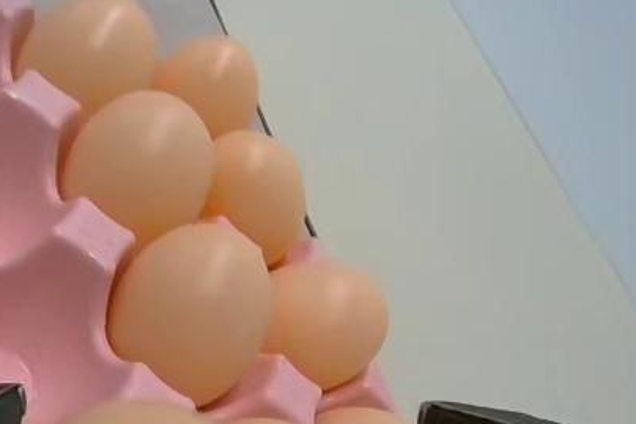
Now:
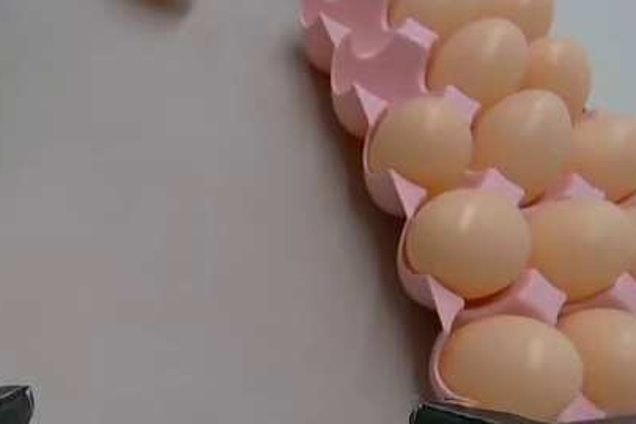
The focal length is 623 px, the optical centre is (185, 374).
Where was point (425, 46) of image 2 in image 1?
[53, 123]
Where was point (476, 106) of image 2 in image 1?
[127, 238]
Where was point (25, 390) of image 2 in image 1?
on the gripper
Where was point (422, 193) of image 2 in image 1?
out of view
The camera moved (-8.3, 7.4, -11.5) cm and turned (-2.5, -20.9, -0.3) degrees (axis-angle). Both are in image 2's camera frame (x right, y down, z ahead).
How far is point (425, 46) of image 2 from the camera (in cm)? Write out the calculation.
Match in image 1: (53, 123)
Lens distortion: small
With the camera's turn undone = (53, 123) rotated by (2.5, 20.9, 0.3) degrees = (284, 93)
Disparity in x = 284 - 425 = -141 px
Pixels from centre = 284 - 185 = 99 px
Depth = (focal length * move right - pixels from centre * move ahead) / disparity = (623 * (-8.3) - 99 * (-11.5)) / (-141) = (-5170.9 - (-1138.5)) / (-141) = -4032.4 / (-141) = 28.6 cm
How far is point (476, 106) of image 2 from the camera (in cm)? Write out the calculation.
Match in image 1: (127, 238)
Lens distortion: small
With the camera's turn undone = (127, 238) rotated by (2.5, 20.9, 0.3) degrees = (360, 204)
Disparity in x = 360 - 476 = -116 px
Pixels from centre = 360 - 185 = 175 px
Depth = (focal length * move right - pixels from centre * move ahead) / disparity = (623 * (-8.3) - 175 * (-11.5)) / (-116) = (-5170.9 - (-2012.5)) / (-116) = -3158.4 / (-116) = 27.2 cm
